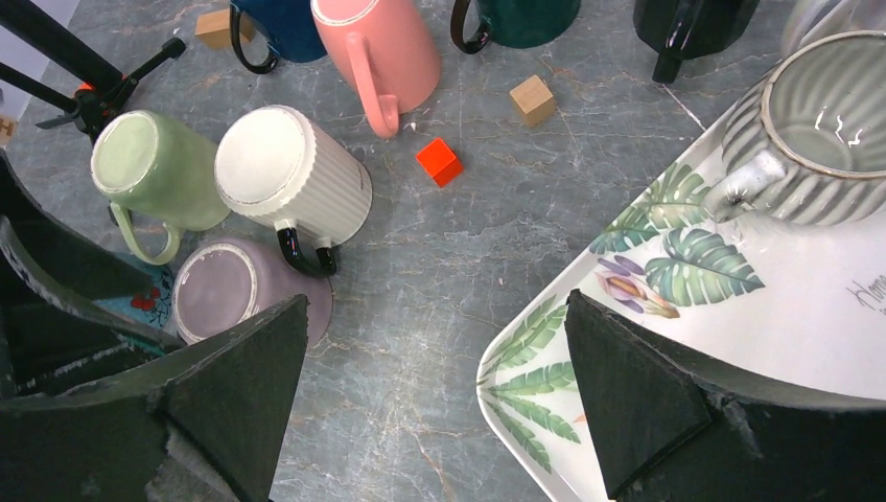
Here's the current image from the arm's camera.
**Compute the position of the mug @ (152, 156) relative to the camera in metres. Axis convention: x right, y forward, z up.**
(-0.229, 0.355, 0.076)

